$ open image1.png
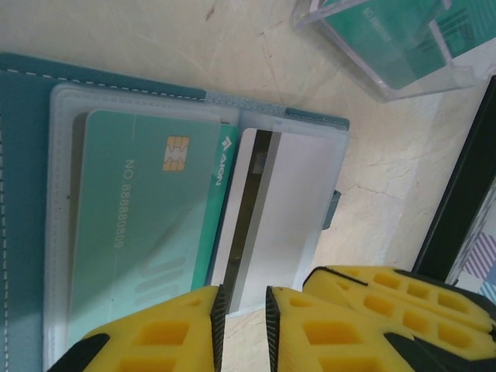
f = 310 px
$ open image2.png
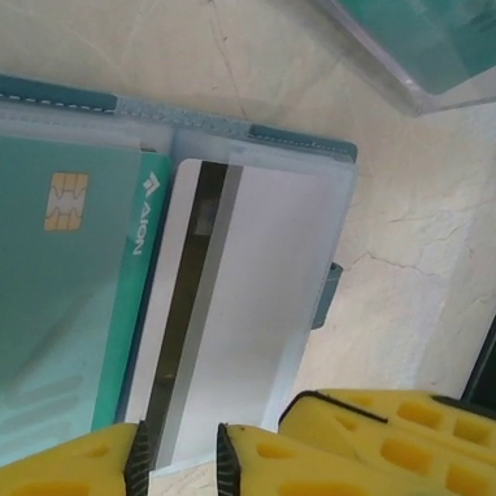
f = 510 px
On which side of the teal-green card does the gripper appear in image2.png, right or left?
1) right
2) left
1

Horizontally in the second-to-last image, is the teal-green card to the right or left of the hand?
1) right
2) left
2

